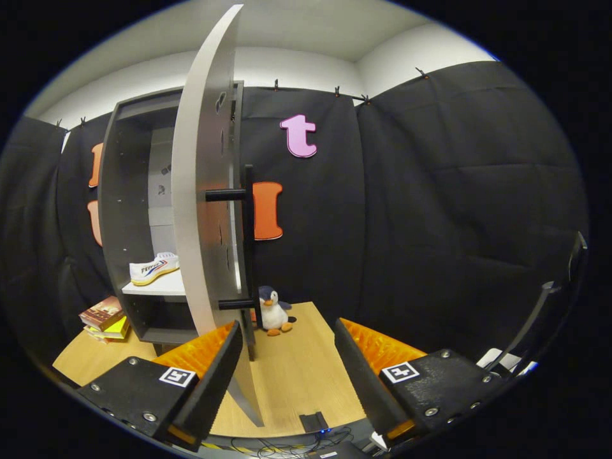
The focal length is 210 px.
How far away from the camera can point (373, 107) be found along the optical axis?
955 mm

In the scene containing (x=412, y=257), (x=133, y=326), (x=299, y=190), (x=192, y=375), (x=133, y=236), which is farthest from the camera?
(x=299, y=190)

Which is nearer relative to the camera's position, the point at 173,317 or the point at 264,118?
the point at 173,317

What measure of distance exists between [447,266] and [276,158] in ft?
3.063

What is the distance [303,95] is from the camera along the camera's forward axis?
37.58 inches

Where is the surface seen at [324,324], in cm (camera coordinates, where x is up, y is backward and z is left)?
(-44.4, -77.7, -8.2)

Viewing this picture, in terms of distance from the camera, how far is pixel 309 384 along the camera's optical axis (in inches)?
17.14

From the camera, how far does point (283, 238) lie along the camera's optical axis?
100.1 cm

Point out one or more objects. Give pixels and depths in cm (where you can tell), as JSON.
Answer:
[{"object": "shoe cabinet", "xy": [129, 210], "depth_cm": 48.0}, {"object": "cabinet door", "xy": [199, 189]}, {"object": "white shoe", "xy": [153, 268], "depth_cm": 47.4}, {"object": "toy penguin", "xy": [274, 311], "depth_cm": 73.3}]

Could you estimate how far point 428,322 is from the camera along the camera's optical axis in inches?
28.33

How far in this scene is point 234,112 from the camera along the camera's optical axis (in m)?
0.408

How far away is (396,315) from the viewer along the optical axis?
89.4cm

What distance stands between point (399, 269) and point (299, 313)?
1.709 feet

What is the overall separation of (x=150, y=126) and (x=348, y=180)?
959mm

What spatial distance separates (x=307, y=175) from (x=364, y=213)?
38.6 centimetres

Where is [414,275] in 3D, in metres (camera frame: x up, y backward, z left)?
(-0.228, -0.823, -0.489)

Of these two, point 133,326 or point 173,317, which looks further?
point 173,317

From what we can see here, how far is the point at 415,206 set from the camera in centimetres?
82.1
